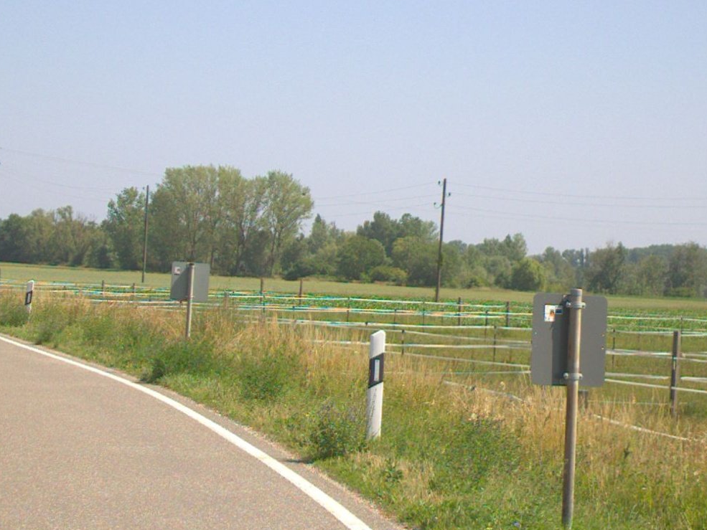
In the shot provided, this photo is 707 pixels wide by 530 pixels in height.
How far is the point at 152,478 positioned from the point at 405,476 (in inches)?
71.0

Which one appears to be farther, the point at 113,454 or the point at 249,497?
the point at 113,454

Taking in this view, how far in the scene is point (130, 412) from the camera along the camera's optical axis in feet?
77.3

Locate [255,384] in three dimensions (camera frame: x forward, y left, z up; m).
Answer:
(28.21, 1.12, -1.37)

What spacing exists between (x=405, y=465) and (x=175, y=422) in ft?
19.5

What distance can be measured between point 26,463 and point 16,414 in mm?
5411

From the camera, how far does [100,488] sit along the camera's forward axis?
1622 centimetres

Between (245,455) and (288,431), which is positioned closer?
(245,455)

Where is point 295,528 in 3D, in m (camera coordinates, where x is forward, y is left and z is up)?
(13.90, 0.33, -1.48)

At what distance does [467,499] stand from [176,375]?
14545 millimetres

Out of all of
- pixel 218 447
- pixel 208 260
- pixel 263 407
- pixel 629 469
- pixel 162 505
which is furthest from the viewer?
pixel 208 260

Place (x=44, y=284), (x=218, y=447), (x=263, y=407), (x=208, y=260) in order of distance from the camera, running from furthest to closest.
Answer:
(x=44, y=284) → (x=208, y=260) → (x=263, y=407) → (x=218, y=447)

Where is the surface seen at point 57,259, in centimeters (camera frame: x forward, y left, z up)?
(4807, 581, 11)

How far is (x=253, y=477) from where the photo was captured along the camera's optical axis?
55.8 ft

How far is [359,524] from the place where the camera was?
1413 cm

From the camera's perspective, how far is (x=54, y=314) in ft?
153

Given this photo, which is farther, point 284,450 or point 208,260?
point 208,260

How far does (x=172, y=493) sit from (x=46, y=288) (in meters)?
32.2

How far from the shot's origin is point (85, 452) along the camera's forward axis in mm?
18875

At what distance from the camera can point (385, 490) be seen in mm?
15904

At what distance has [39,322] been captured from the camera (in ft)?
153

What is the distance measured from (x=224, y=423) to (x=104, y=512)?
765 centimetres

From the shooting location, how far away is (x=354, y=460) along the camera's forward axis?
1796 centimetres
